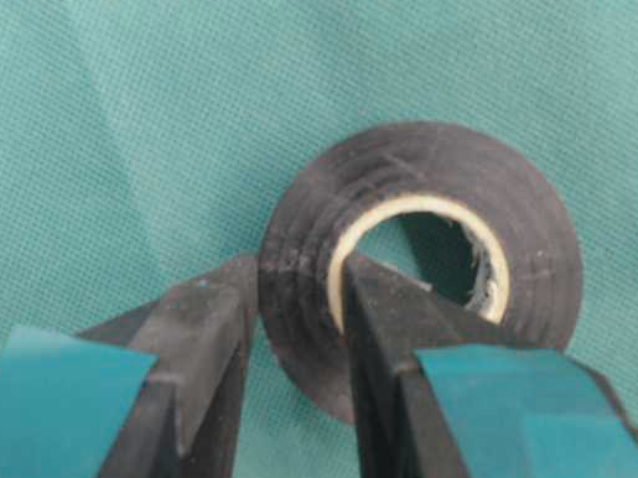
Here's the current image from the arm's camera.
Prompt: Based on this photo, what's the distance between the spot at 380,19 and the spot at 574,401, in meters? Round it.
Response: 0.11 m

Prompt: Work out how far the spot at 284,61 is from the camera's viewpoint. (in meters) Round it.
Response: 0.17 m

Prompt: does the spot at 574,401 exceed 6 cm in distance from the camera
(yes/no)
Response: yes

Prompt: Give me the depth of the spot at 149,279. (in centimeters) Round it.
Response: 18 cm

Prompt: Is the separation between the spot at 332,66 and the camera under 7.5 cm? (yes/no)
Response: no

